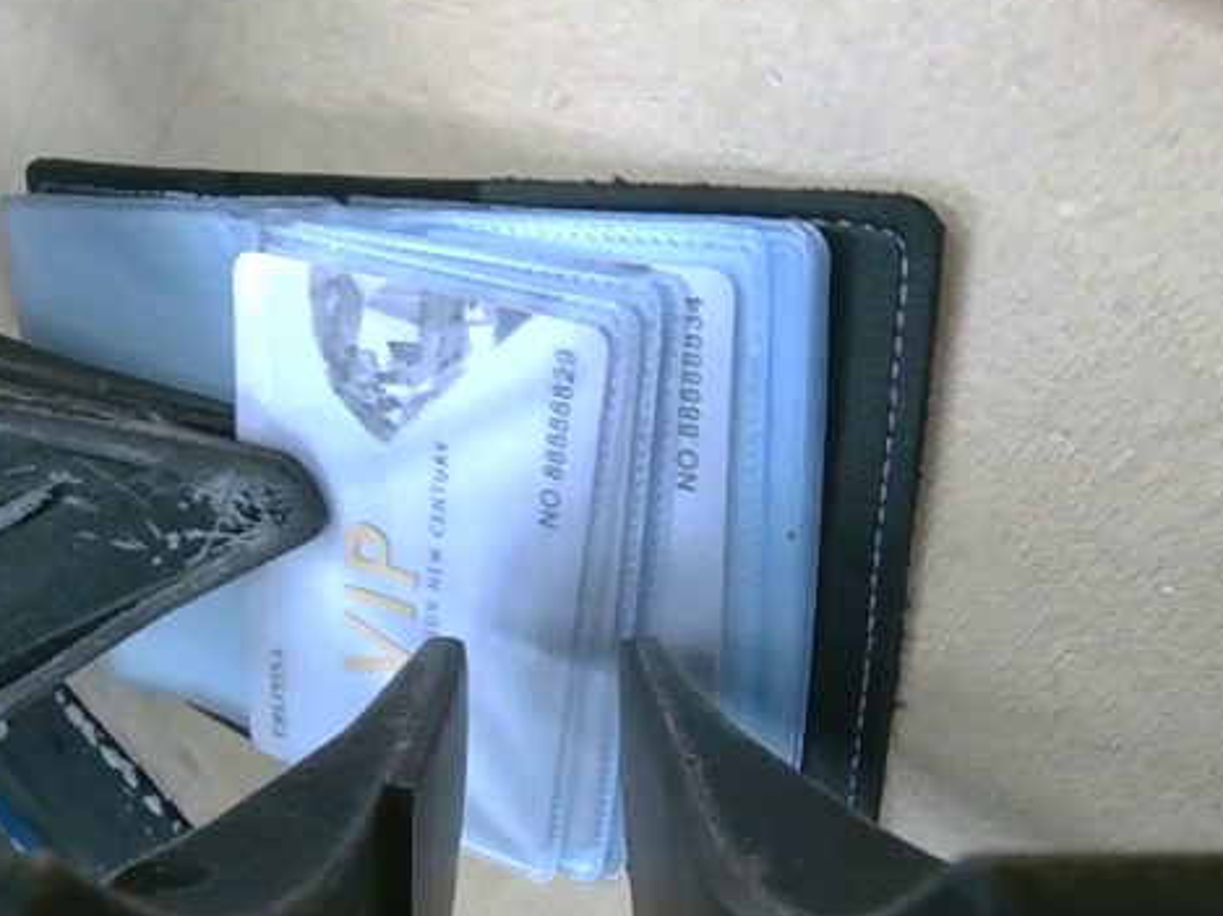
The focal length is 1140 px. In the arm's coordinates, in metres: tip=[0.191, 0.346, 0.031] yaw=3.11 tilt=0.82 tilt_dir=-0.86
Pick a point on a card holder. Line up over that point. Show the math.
Card holder: pixel (880, 230)
Where the gripper would land: (564, 645)
Offset right in the picture ≈ 0.035 m
Offset up in the picture ≈ 0.055 m
Picture right, in the arm's axes = (cos(yaw), sin(yaw)) = (cos(3.11), sin(3.11)) = (-1.000, 0.032)
Picture up, in the arm's axes = (-sin(yaw), cos(yaw)) = (-0.032, -1.000)
Move = offset right · picture right + offset up · picture up = 0.035 · (-1.000, 0.032) + 0.055 · (-0.032, -1.000) = (-0.037, -0.054) m
Goal = tip + move = (0.191, 0.346) + (-0.037, -0.054) = (0.154, 0.292) m
Distance to move = √((-0.037)² + (-0.054)²) = 0.065 m
Lined up to begin with (within 0.02 m)? 0.065 ≥ 0.02, so no
